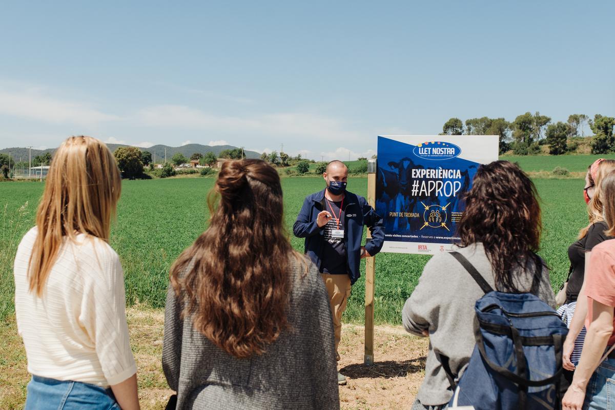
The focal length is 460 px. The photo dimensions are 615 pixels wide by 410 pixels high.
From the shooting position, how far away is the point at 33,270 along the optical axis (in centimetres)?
182

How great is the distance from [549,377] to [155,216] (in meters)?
26.4

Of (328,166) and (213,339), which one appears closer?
(213,339)

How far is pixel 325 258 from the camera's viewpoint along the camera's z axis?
4.77 metres

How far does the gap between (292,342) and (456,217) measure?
376 centimetres

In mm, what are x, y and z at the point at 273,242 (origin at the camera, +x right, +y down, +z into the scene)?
(-134, 150, 1829)

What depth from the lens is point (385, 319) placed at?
721 cm

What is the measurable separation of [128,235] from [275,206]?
1670cm

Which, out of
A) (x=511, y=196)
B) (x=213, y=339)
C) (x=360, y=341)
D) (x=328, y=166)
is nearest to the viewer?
(x=213, y=339)

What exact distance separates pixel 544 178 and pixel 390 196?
56.7m

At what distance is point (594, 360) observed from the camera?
2072 mm

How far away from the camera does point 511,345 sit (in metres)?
1.82

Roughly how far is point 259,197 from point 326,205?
3014 millimetres

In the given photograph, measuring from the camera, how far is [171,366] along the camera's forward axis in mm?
1960

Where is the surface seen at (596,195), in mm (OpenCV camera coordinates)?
(1892, -65, 3000)

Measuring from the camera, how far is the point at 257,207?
1830mm

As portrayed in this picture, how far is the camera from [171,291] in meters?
1.89

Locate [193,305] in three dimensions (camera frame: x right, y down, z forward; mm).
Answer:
(-455, 400, 1829)

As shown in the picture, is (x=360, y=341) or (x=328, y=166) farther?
(x=360, y=341)

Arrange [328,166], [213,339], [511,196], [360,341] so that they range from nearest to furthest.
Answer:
[213,339]
[511,196]
[328,166]
[360,341]

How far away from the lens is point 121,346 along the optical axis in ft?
6.03

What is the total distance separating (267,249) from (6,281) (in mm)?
7209
